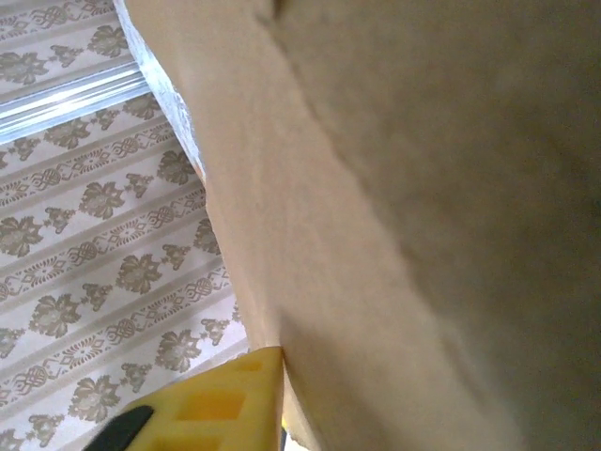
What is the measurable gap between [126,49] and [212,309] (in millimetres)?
463

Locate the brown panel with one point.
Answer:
(423, 216)

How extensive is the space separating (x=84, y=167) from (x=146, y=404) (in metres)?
0.669

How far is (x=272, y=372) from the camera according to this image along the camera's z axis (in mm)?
76

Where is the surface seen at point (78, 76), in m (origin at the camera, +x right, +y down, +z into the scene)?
(-0.381, -0.251, 0.614)

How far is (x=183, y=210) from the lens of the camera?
0.640 meters

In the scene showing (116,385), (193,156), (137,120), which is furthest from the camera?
(137,120)

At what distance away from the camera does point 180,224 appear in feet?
2.079

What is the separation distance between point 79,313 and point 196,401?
2.006 ft

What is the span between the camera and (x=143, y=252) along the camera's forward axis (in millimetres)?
611

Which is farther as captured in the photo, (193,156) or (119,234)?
(119,234)

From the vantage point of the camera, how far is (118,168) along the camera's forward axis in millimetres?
633

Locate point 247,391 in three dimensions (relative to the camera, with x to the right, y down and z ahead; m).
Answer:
(-0.011, 0.032, 0.070)

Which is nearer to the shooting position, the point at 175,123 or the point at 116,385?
the point at 175,123

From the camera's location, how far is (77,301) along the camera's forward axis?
1.880ft

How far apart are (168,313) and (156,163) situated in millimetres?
263

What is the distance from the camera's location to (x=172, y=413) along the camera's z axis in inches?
2.43

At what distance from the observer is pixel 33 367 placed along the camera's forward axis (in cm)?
54.0
